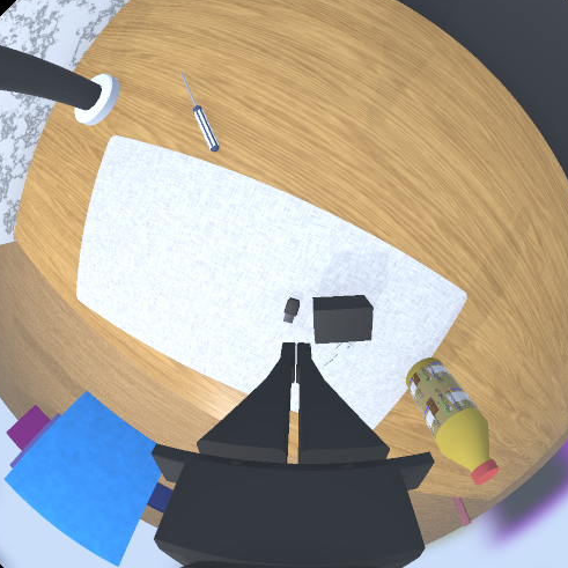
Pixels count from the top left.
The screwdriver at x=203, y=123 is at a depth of 25.3 cm.
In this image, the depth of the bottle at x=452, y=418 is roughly 20.6 cm.
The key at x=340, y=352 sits 32.4 cm from the camera.
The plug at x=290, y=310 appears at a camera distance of 30.8 cm.
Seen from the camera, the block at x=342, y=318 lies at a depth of 26.6 cm.
